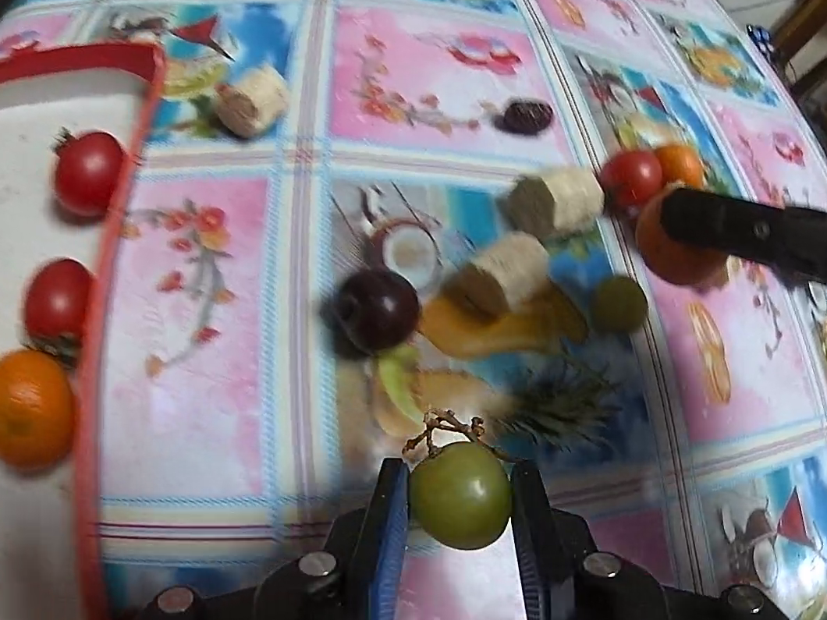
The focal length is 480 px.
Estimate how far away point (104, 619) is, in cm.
8.6
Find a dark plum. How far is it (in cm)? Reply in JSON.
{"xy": [378, 307], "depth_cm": 14.3}
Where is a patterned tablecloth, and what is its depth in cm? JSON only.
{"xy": [434, 79], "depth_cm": 21.9}
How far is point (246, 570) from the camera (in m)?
0.122
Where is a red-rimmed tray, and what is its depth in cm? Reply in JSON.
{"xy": [116, 194], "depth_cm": 11.9}
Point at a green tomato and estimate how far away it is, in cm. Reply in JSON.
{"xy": [462, 504], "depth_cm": 10.8}
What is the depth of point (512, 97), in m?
0.232
